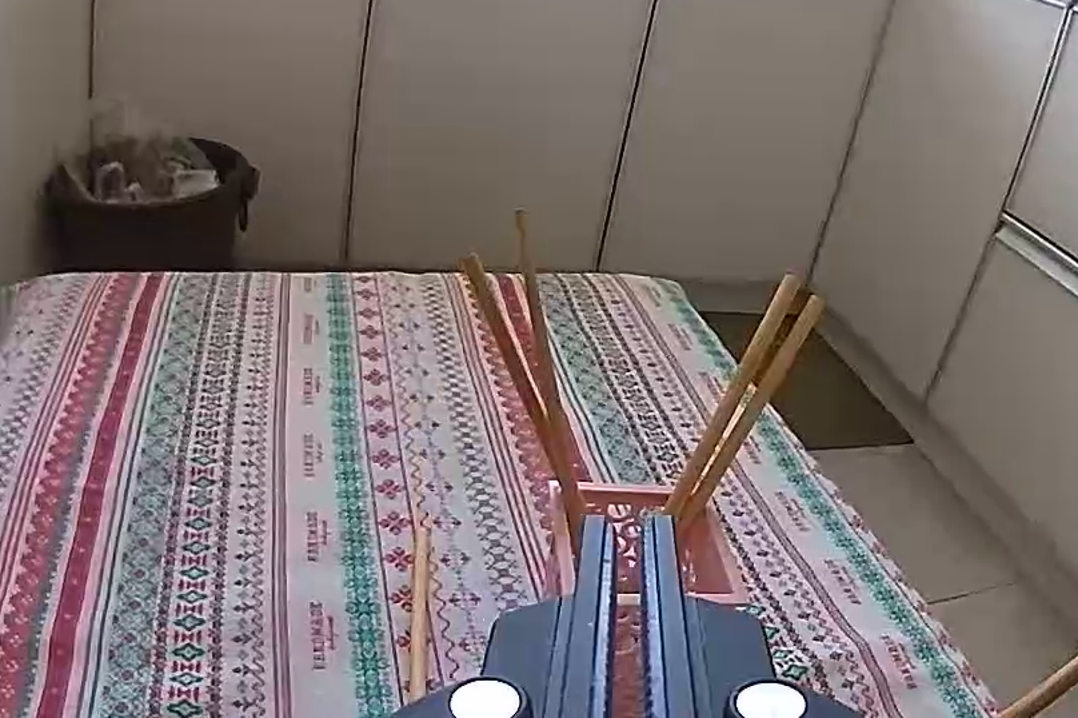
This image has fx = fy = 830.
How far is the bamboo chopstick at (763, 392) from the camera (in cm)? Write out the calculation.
Physical size ≈ 12.0 cm
Opposite edges: (686, 518), (821, 299)
Apparent size = √((821 − 686)² + (518 − 299)²) = 257 px
Depth = focal length × physical size ÷ apparent size = 830 × 12.0 ÷ 257 = 38.8 cm
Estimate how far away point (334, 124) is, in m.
1.055
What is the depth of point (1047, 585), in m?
0.942
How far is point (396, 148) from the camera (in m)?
1.105
